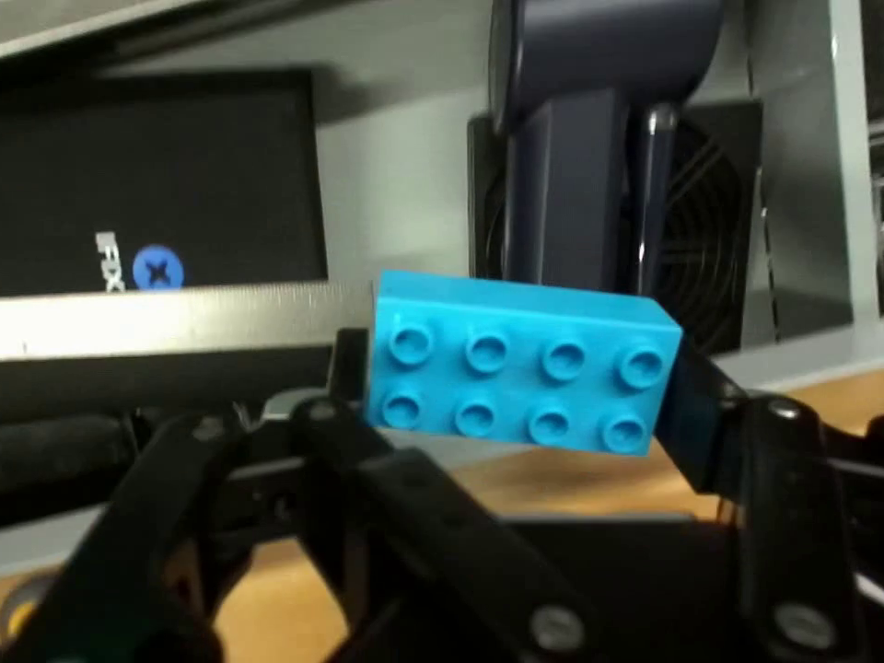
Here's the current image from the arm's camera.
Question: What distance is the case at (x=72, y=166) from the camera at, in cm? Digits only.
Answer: 27.1

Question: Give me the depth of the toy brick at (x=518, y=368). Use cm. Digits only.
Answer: 14.5

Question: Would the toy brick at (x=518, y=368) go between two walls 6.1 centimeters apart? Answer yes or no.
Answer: yes

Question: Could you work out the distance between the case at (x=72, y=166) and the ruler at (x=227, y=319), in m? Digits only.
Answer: 0.086

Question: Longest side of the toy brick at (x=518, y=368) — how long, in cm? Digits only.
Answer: 6.5

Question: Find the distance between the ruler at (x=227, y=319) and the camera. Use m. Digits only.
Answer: 0.283

